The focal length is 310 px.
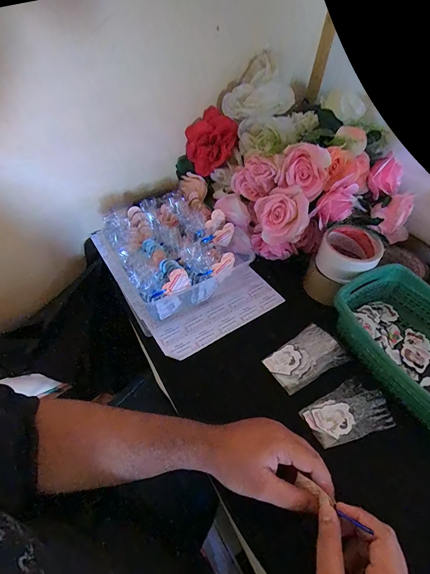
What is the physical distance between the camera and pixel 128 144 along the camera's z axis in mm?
633

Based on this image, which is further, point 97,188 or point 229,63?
point 97,188

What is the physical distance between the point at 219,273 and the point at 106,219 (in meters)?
0.209

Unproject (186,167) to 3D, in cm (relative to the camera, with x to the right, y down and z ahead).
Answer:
(-5.7, -23.7, 61.9)

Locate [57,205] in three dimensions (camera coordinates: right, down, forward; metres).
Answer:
(-0.353, -0.182, 0.699)

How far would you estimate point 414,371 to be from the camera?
1.383ft

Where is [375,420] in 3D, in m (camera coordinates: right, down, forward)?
(0.203, 0.169, 0.394)

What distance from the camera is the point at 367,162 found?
0.511m

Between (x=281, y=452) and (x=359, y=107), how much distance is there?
1.785 ft

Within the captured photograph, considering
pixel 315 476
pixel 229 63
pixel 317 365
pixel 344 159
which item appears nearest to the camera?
pixel 315 476

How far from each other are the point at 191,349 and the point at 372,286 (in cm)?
29.6

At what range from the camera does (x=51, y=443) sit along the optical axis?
313 mm

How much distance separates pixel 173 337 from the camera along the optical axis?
0.474 metres

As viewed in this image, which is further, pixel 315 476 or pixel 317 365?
pixel 317 365

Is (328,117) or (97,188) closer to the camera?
(328,117)

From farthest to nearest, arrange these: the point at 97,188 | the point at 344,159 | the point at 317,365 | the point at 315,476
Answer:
the point at 97,188 → the point at 344,159 → the point at 317,365 → the point at 315,476

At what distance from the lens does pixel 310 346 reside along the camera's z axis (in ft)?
1.464

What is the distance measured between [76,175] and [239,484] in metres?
0.596

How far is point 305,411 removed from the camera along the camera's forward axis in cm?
40.4

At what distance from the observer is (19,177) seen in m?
0.558

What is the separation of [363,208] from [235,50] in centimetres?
37.6

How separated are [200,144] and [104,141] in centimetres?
17.5

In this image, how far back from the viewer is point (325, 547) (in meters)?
0.274
